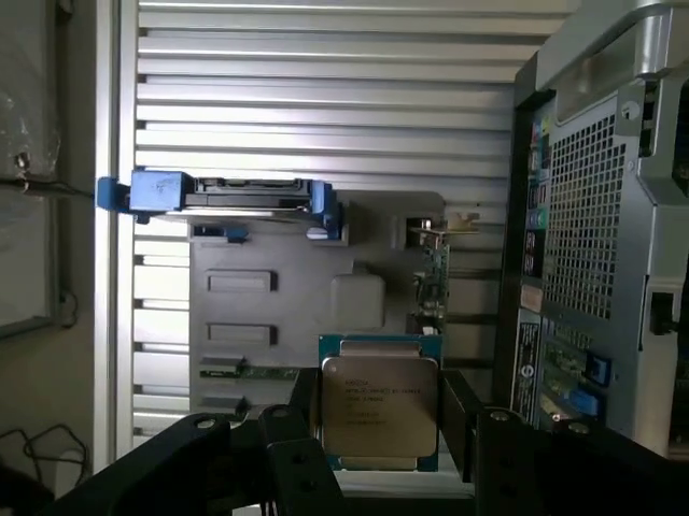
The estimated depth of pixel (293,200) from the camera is 21.4 centimeters.
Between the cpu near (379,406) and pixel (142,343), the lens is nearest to the cpu near (379,406).
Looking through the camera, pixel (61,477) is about 126.4 centimeters away.
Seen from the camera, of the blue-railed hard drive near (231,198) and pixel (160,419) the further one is pixel (160,419).
